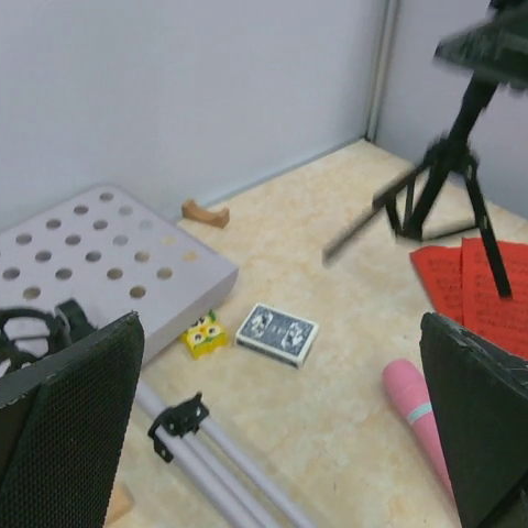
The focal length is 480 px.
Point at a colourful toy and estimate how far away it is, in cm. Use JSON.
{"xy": [204, 338], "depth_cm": 58.4}
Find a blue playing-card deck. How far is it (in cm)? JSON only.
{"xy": [275, 334], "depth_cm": 59.1}
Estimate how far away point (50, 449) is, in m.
0.089
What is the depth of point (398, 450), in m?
0.503
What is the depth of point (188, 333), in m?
0.589
